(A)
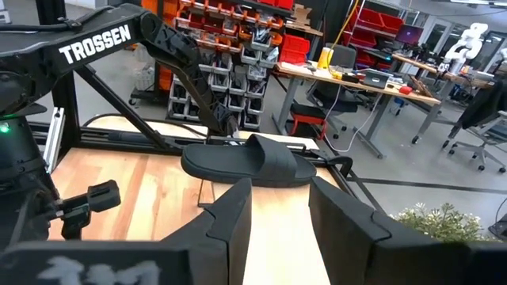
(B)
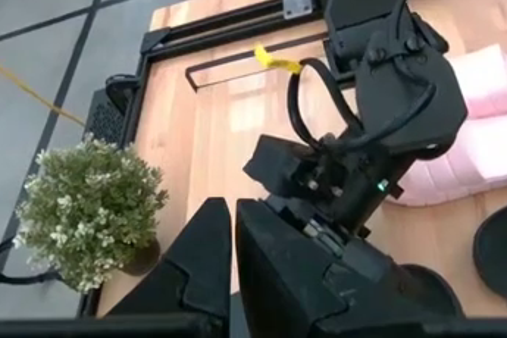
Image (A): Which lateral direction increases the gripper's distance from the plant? left
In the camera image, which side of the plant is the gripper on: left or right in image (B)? right
